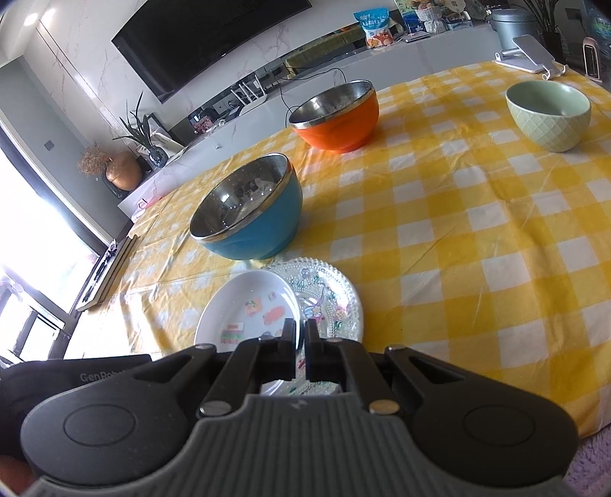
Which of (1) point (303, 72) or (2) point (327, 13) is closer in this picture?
(2) point (327, 13)

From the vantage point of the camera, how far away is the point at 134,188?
2150 mm

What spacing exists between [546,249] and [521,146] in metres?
0.14

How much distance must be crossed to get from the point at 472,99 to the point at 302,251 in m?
0.33

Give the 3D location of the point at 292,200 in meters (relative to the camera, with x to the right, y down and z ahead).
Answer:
(-0.008, -0.054, 0.267)

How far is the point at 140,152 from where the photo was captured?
2002 millimetres

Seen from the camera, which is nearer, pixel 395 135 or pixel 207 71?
pixel 395 135

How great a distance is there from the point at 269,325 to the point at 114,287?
1.786ft

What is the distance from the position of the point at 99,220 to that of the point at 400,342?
2878 millimetres

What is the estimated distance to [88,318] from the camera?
534 millimetres

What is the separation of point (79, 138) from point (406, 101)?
2931 mm

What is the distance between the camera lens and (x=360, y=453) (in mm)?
42

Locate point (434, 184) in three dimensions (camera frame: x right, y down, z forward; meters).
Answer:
(0.129, -0.071, 0.250)

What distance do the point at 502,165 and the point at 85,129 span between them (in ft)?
9.85

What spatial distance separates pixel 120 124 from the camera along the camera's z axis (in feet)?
6.04

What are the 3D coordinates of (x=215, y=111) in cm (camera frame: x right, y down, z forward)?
(-61.6, -104.6, 180.7)

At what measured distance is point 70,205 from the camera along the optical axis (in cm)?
195.4

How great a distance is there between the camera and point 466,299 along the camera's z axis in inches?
6.58

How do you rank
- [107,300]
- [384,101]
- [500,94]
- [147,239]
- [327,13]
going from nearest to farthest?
[500,94] < [384,101] < [107,300] < [147,239] < [327,13]

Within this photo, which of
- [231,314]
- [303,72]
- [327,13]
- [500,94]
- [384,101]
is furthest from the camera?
[303,72]

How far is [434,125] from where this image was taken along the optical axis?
0.32 m

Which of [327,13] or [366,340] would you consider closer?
[366,340]

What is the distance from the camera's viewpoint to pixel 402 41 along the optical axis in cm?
114.9
